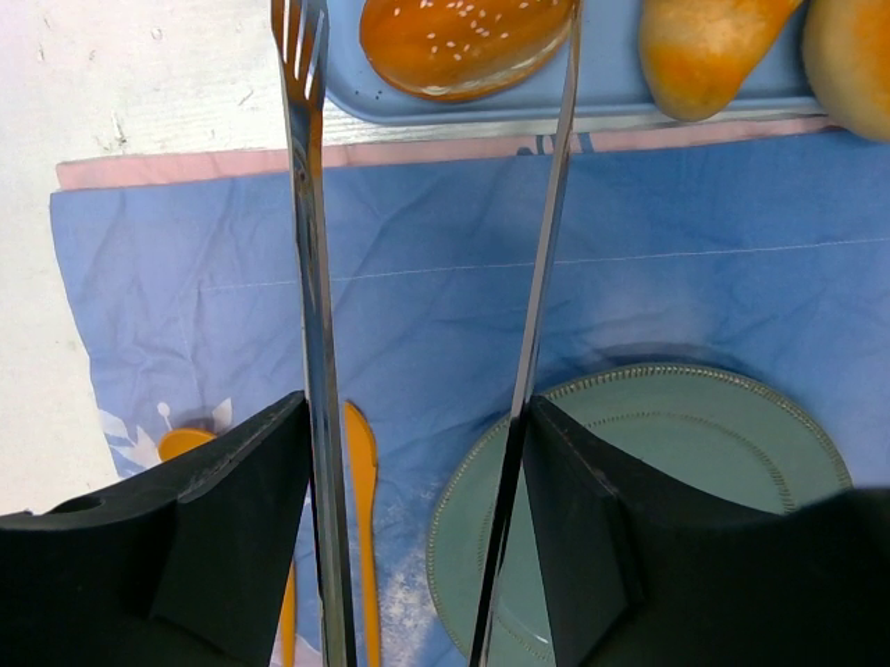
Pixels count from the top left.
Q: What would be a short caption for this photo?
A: Gripper holding metal tongs over a table setting
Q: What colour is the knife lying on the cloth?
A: Orange-yellow
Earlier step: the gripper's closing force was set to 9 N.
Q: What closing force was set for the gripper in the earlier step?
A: The gripper's closing force was set to 9 N.
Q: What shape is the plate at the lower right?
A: Round
Q: How far the fingers are from the bread near (x=466, y=42)? Measure in centimetres.
A: 13 cm
